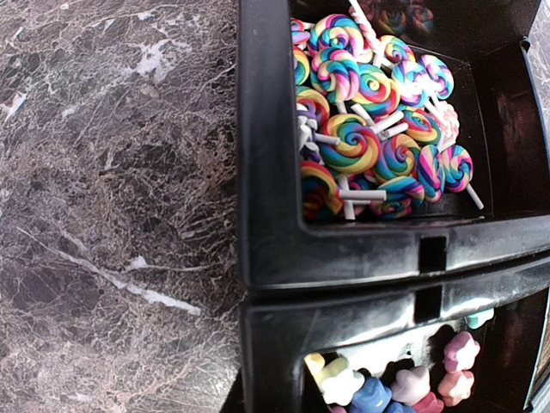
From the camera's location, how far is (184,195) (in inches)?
5.82

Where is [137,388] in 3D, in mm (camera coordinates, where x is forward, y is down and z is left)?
(138, 105, 76)

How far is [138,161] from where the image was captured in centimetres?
14.3

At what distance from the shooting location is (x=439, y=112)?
0.131 meters

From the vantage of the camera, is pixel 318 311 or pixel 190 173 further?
pixel 190 173

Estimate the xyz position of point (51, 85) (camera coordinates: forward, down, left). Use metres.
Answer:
(0.130, -0.071, 0.126)

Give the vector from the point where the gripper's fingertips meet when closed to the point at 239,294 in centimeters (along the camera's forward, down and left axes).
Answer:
(6.1, -0.8, 1.8)

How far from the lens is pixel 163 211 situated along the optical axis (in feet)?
0.477

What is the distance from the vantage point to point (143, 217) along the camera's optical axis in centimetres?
14.3

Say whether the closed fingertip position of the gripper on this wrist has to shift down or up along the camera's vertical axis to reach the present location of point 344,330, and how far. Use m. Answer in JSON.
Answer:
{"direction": "up", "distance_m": 0.032}

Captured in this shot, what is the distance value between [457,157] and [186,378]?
192 millimetres

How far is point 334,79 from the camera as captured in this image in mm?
114

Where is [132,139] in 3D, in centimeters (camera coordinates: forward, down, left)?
(14.2, -3.6, 7.1)

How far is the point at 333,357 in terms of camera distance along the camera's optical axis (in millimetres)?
118

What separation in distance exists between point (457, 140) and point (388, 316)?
0.465 ft

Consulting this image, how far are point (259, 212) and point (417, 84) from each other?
0.123m

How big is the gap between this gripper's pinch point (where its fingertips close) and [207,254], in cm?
7.3

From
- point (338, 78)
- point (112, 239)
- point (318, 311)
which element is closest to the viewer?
point (318, 311)

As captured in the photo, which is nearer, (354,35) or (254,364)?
(254,364)

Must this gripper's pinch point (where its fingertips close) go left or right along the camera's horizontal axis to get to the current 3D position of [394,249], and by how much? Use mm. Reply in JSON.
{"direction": "right", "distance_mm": 20}

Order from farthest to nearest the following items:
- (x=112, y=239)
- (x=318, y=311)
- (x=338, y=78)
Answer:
1. (x=112, y=239)
2. (x=338, y=78)
3. (x=318, y=311)

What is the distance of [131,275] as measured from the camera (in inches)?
5.54

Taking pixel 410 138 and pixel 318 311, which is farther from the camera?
pixel 410 138

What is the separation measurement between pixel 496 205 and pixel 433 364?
0.100 m

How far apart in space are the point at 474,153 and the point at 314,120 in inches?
4.41

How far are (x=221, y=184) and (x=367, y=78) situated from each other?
0.292 ft

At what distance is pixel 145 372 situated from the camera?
0.459 ft
